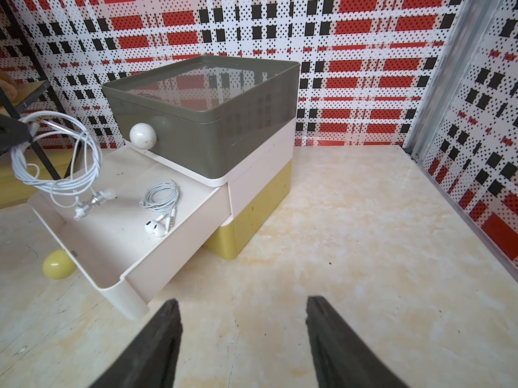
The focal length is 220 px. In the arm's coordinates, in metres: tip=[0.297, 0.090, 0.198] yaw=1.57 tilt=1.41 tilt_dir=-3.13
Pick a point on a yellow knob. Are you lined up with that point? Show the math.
Yellow knob: at (57, 268)
Spot straight below the gripper: below the image
Gap right in the image ≈ -0.198 m
Gap up in the image ≈ 0.089 m
Image right, in the arm's axes = (cos(yaw), sin(yaw)) = (cos(1.57), sin(1.57)) = (0.001, 1.000)
Image up, in the arm's axes = (-sin(yaw), cos(yaw)) = (-1.000, 0.001)
Move = gap right × image right + gap up × image up = -0.198 × (0.001, 1.000) + 0.089 × (-1.000, 0.001) = (-0.089, -0.198) m
Target = tip + move = (0.297, 0.090) + (-0.089, -0.198) = (0.208, -0.108) m
Length of the move = √((-0.089)² + (-0.198)²) = 0.217 m
Lined up (within 0.02 m)? 0.217 ≥ 0.02, so no
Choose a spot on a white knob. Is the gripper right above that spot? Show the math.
White knob: at (144, 138)
Spot straight below the gripper: below the image
Gap right in the image ≈ -0.115 m
Gap up in the image ≈ 0.188 m
Image right, in the arm's axes = (cos(yaw), sin(yaw)) = (cos(1.57), sin(1.57)) = (0.001, 1.000)
Image up, in the arm's axes = (-sin(yaw), cos(yaw)) = (-1.000, 0.001)
Move = gap right × image right + gap up × image up = -0.115 × (0.001, 1.000) + 0.188 × (-1.000, 0.001) = (-0.188, -0.115) m
Target = tip + move = (0.297, 0.090) + (-0.188, -0.115) = (0.109, -0.025) m
Length of the move = √((-0.188)² + (-0.115)²) = 0.220 m
Lined up (within 0.02 m)? 0.220 ≥ 0.02, so no
